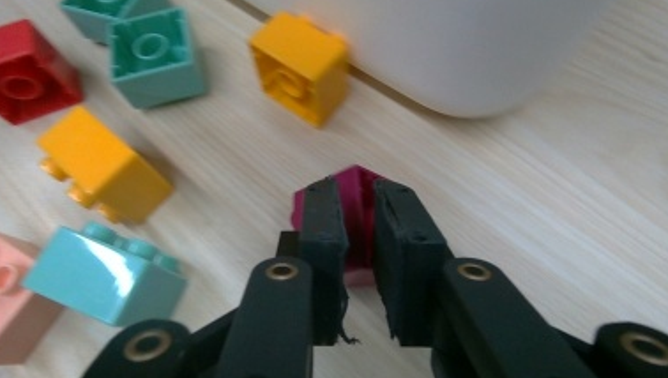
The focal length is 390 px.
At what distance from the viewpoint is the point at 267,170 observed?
0.494 ft

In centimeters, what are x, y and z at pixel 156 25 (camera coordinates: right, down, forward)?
(-7.4, -6.8, 15.7)

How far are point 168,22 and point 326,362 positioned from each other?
0.480 ft

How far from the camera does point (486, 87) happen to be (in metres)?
0.12

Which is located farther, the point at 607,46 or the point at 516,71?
the point at 607,46

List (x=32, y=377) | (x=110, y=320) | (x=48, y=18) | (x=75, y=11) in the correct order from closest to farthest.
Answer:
(x=110, y=320)
(x=32, y=377)
(x=75, y=11)
(x=48, y=18)

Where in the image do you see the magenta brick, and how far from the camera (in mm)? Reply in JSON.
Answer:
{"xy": [357, 175], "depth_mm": 113}

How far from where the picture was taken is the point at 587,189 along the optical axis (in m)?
0.14

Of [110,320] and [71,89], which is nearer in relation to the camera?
[110,320]

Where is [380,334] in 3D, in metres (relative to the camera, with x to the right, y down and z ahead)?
(0.015, 0.048, 0.126)

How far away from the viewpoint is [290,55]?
0.439 ft

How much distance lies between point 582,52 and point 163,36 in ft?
0.60

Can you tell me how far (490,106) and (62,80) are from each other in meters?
0.17

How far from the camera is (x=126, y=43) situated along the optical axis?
15.8 cm

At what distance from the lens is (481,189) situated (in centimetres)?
14.5

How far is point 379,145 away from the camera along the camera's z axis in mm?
154

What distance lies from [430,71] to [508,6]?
3.6cm

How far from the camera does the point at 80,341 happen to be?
0.13 meters
